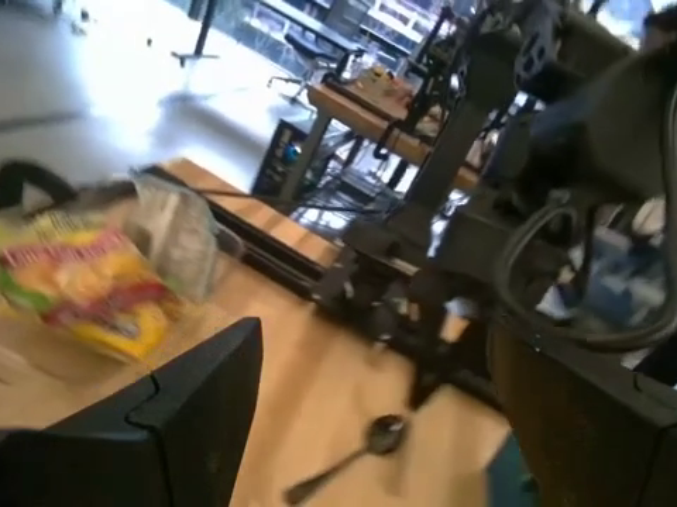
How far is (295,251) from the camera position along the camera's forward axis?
713 mm

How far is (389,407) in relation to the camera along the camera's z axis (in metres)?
0.549

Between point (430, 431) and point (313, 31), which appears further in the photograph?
point (313, 31)

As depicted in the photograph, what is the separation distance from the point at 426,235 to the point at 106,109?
286.0 centimetres

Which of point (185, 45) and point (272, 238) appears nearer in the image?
point (272, 238)

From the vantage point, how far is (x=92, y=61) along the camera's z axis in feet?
10.888

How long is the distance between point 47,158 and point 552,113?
96.05 inches

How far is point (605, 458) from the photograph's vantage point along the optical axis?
6.7cm

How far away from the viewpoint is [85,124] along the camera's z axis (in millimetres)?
2557

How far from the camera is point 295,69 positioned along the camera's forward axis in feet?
15.994

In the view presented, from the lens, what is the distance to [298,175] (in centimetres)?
214.6

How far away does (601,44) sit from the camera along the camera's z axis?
28.9 centimetres

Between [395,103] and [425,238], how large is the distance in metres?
1.716

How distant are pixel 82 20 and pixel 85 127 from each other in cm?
208.0

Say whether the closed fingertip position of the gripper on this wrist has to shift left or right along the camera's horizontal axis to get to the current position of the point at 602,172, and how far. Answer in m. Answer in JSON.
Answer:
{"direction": "right", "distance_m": 0.117}

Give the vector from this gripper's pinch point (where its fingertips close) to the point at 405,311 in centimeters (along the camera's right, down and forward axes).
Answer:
(8.5, 6.3, 54.1)

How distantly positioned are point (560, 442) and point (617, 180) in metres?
0.183

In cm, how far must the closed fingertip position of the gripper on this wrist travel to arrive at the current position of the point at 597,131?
17.1

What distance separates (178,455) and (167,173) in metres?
0.737

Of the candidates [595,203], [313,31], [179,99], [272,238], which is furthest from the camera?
[313,31]

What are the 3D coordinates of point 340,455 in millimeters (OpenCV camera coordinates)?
(2, 205, 460)

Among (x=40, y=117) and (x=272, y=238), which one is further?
(x=40, y=117)

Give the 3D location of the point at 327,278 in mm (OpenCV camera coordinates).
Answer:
(-15, 36, 659)

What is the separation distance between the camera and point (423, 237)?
0.563 m

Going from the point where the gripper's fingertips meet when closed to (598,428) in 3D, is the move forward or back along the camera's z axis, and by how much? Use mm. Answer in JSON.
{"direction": "back", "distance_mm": 41}

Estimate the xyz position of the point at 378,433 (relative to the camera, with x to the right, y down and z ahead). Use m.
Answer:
(0.044, 0.197, 0.496)

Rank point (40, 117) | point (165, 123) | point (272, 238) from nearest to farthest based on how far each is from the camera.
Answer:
point (272, 238) → point (40, 117) → point (165, 123)
